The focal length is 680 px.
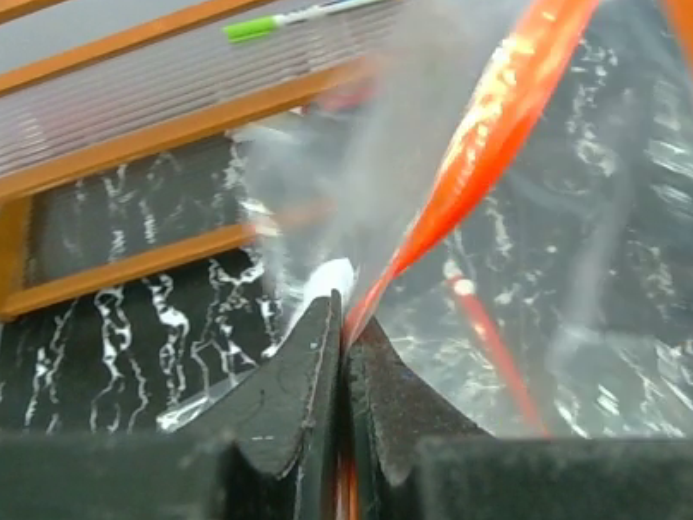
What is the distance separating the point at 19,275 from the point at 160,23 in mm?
284

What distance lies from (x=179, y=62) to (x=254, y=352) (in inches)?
9.40

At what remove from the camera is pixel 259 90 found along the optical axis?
18.93 inches

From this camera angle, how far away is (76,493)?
0.105ft

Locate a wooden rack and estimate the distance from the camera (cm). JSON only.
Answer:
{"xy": [76, 122], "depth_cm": 52.1}

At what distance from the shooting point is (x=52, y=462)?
33 millimetres

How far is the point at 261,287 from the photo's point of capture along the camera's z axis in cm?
58.1

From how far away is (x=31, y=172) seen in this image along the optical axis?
1.631 ft

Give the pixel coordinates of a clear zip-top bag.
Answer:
(572,193)

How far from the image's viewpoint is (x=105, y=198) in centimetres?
68.4

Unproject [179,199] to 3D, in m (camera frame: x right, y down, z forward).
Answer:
(-0.163, -0.059, 0.656)

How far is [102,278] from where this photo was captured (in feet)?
1.997

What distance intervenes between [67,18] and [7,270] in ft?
0.788

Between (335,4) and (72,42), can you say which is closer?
(335,4)

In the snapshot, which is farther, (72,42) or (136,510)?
(72,42)

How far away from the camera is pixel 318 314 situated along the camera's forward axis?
0.132m

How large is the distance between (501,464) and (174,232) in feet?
2.064

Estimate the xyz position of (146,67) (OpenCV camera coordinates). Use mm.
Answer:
(-159, -153, 530)

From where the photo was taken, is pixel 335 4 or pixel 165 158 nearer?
pixel 335 4
